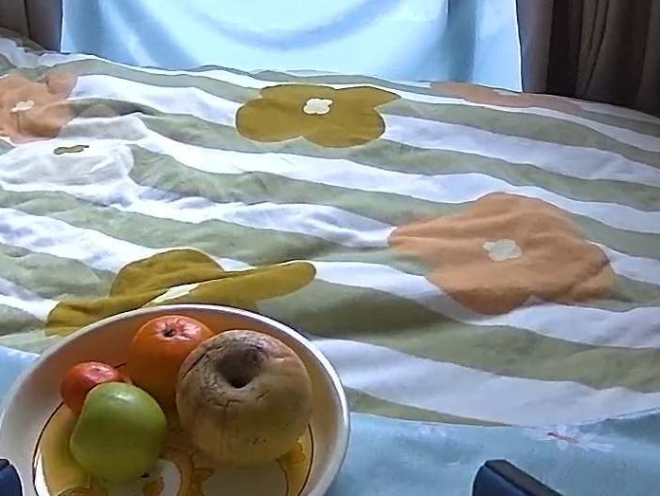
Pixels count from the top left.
If the image is split into two equal columns numbered 0 and 1 from the left, which holds the green apple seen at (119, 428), column 0 or column 1? Format: JSON

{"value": "column 0"}

Splitting the image down the middle, would the left piece hold less or more of the green apple than the right piece? Format: JSON

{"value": "more"}

